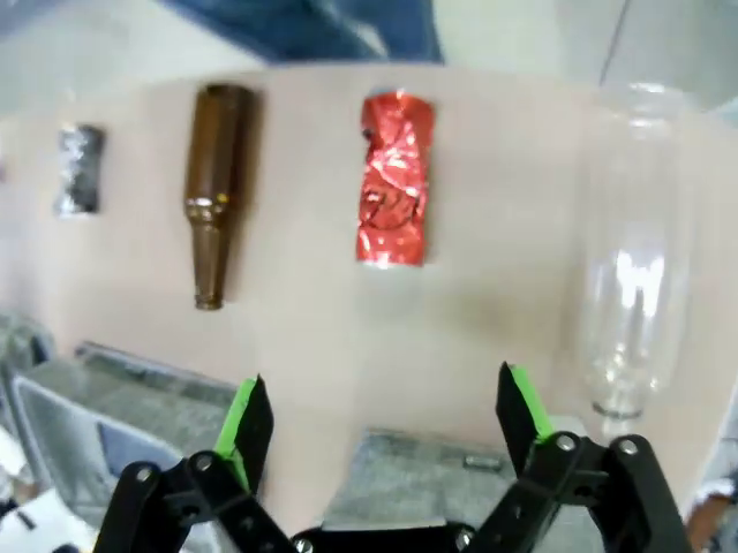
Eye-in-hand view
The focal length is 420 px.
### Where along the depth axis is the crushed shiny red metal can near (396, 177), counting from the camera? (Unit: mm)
The camera is 277 millimeters from the crushed shiny red metal can near (396, 177).

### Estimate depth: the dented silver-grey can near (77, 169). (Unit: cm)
Roughly 37.0 centimeters.

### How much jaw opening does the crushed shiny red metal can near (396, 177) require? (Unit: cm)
4.5 centimeters wide.

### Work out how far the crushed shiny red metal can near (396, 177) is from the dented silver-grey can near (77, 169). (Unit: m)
I get 0.355 meters.

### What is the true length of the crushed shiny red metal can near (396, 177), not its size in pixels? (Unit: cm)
I'd say 12.1 centimeters.

